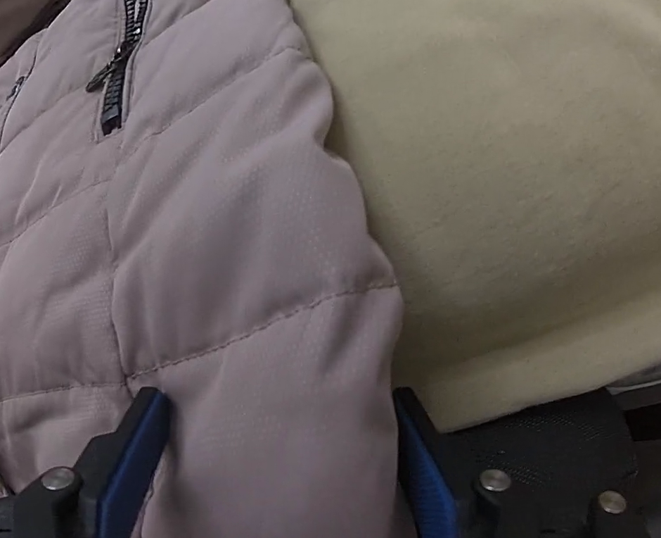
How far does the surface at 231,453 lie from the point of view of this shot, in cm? 9 cm
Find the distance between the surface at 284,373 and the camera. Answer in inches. 3 in
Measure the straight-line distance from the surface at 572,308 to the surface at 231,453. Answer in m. 0.09 m
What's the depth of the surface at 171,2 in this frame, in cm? 17 cm
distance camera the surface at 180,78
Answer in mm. 134 mm
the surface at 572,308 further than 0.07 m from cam yes
